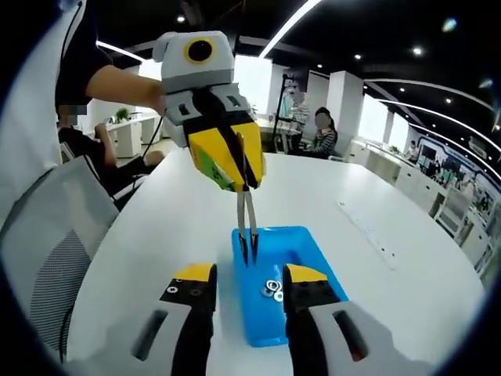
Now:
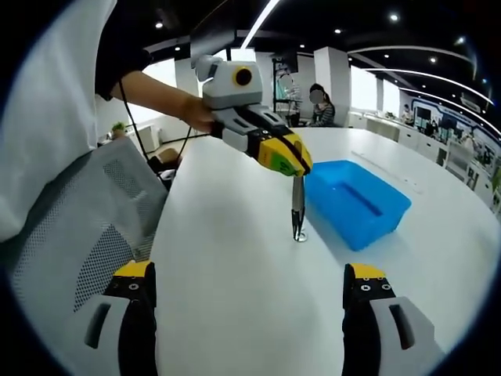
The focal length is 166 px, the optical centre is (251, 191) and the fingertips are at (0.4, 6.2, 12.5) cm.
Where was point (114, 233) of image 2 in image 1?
[74, 237]
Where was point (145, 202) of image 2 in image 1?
[97, 219]
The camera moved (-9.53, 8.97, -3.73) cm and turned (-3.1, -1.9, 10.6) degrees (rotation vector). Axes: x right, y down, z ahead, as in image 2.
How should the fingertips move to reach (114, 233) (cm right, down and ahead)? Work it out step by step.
Match in image 1: (74, 237)
Lens distortion: too large to triangulate
Depth by eye ≈ 17.5 cm
Right of the camera ≈ -19.9 cm
Down from the camera ≈ 6.1 cm
Offset = (right, down, depth) - fingertips = (-19.9, 6.1, 17.5) - (0.4, 6.2, 12.5) = (-20.3, -0.1, 5.0) cm
Between the fingers? no
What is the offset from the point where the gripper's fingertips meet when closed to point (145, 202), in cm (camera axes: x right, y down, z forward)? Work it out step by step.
Match in image 1: (97, 219)
Lens distortion: too large to triangulate
Depth by eye ≈ 26.5 cm
Right of the camera ≈ -19.9 cm
Down from the camera ≈ 2.1 cm
Offset = (right, down, depth) - fingertips = (-19.9, 2.1, 26.5) - (0.4, 6.2, 12.5) = (-20.3, -4.1, 14.0) cm
Between the fingers? no
